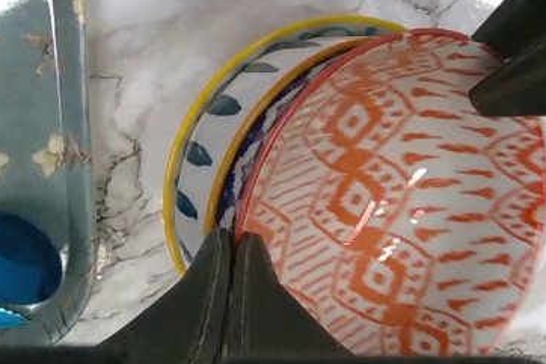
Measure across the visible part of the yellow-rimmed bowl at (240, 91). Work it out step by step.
Real span: about 8.8 cm
Edges: (163, 212), (342, 16)
Span in the image = sqrt((342 - 163)^2 + (212 - 16)^2) = 265 px
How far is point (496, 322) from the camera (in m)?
0.196
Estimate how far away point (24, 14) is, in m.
0.216
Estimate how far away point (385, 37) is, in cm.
16.1
